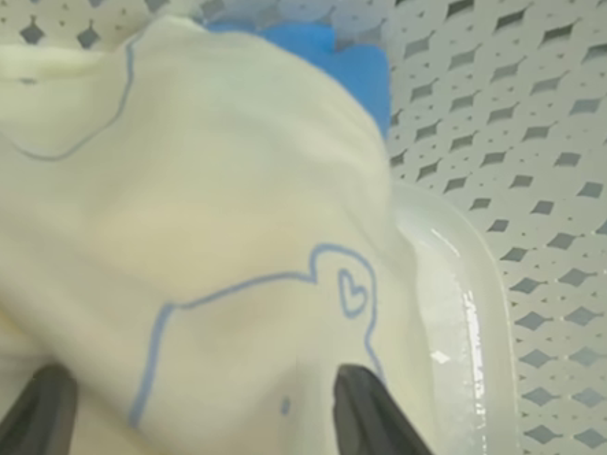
Pixel <472, 222> appears at a camera distance of 20.8 centimeters.
In camera coordinates, pixel <54, 77> has a depth of 15.7 centimeters.
Weighing pixel <517, 359> against pixel <4, 84> for camera distance, the nearer is pixel <4, 84>.
